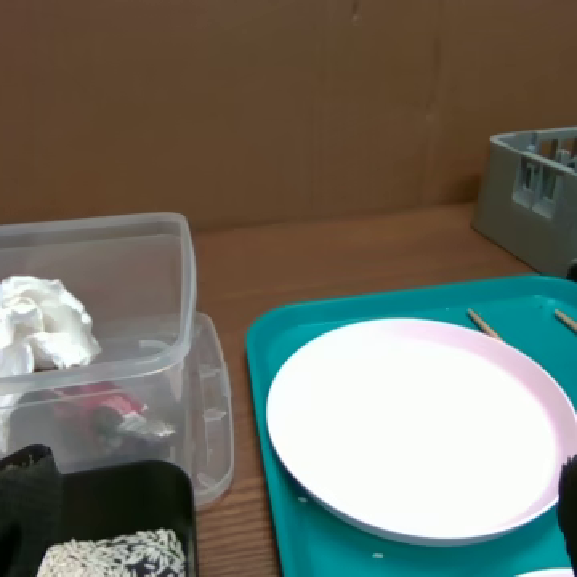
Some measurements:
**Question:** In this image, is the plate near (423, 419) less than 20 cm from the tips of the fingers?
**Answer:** no

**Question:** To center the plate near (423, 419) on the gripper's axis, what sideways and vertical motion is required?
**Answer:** 7.1 cm right, then 14.9 cm down

